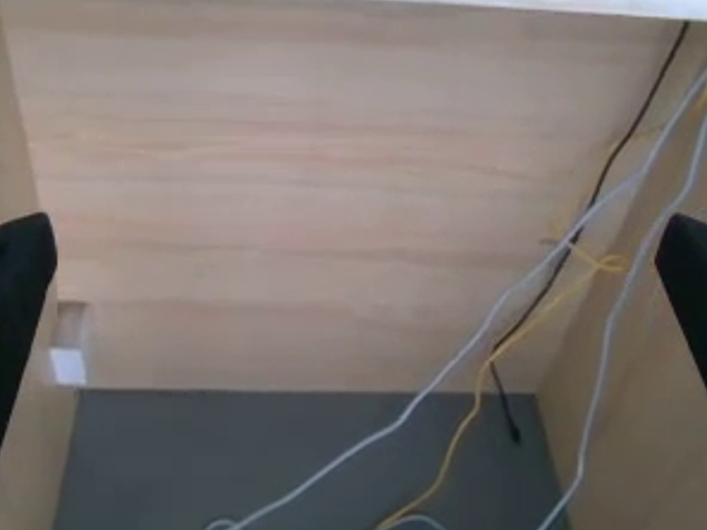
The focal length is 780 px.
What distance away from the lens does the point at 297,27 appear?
0.799 meters

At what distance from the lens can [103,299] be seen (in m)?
1.047

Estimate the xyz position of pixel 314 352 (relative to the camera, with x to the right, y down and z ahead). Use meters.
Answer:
(-0.057, 0.132, 1.178)

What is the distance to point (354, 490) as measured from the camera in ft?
3.835

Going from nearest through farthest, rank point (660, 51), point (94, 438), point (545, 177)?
point (660, 51) → point (545, 177) → point (94, 438)

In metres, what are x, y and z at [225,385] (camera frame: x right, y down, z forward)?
(-0.196, 0.189, 1.215)

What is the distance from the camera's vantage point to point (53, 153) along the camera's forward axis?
0.869 m

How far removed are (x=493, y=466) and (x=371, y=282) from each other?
1.193ft

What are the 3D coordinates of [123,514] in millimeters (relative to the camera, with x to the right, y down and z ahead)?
(-330, 361, 1117)

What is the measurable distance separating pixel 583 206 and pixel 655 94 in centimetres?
17.5

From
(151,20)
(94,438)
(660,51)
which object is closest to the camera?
(151,20)

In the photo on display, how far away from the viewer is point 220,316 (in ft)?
3.600

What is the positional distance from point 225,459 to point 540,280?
0.531m

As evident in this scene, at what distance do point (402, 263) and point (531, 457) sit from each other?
0.401 m

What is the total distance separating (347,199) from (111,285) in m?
0.336

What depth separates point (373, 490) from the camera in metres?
1.172

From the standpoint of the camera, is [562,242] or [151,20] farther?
[562,242]

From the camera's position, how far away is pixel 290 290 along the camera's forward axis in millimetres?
1076

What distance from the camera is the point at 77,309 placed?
1040 mm

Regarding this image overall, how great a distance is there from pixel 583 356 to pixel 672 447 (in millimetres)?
220

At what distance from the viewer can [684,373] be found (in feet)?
3.021

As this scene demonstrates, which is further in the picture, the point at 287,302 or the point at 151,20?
the point at 287,302

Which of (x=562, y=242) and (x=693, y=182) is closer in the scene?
(x=693, y=182)
